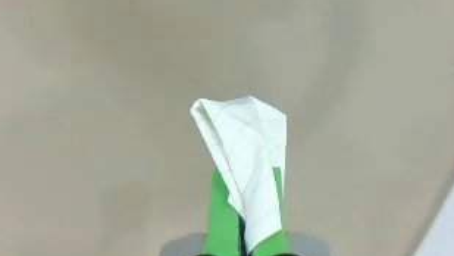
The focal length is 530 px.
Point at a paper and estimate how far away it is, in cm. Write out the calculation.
Location: (244, 131)
Endpoints: (232, 100), (281, 220)
Size in the image = sqrt((281 - 232)^2 + (220 - 100)^2) = 130 px
Physical size ≈ 3.3 cm
Depth = focal length * physical size / size in the image = 530 * 3.3 / 130 = 13.5 cm
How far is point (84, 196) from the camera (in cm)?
32.9
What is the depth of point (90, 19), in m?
0.287
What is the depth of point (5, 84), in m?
0.293
